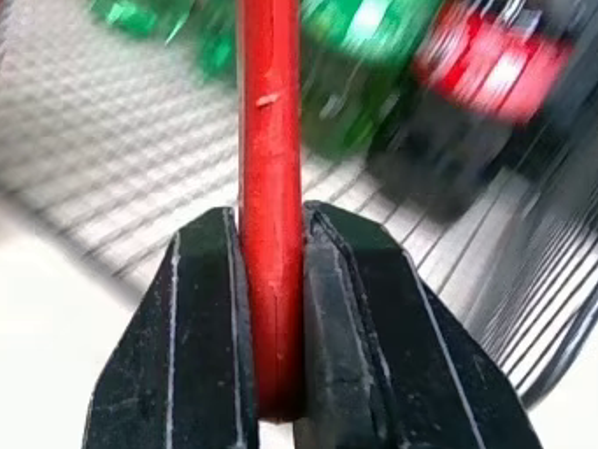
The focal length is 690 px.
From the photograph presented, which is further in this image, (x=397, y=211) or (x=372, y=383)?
(x=397, y=211)

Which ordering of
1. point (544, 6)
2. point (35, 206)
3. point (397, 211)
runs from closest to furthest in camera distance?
point (35, 206) < point (544, 6) < point (397, 211)

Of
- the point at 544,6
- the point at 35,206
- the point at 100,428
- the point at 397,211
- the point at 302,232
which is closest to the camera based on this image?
the point at 100,428

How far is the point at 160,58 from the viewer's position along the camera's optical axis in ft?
1.234

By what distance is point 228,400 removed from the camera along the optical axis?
0.063 meters

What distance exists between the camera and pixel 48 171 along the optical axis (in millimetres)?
249

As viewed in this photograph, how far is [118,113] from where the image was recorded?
0.309 m

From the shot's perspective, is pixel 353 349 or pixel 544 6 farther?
pixel 544 6

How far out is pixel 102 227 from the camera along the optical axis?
0.780 feet

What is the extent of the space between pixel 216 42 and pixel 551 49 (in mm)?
166

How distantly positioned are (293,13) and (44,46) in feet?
0.951

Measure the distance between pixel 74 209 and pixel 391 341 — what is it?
19.1 centimetres

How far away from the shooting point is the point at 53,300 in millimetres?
203

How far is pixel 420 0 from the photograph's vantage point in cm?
30.5

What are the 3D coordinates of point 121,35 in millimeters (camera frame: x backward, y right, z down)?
(-379, -101, -108)

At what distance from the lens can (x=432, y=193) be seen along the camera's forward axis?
0.335 metres

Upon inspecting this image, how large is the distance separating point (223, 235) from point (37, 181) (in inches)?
7.04

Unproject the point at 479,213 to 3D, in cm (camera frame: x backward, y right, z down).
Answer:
(-38.1, 9.3, -0.7)

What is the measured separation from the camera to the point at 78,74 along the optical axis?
0.323 metres

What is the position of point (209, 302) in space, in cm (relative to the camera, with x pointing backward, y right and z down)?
(-7.3, -1.0, 0.8)

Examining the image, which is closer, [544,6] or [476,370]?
[476,370]

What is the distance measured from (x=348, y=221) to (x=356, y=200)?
25.2cm

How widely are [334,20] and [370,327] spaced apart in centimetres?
26.0
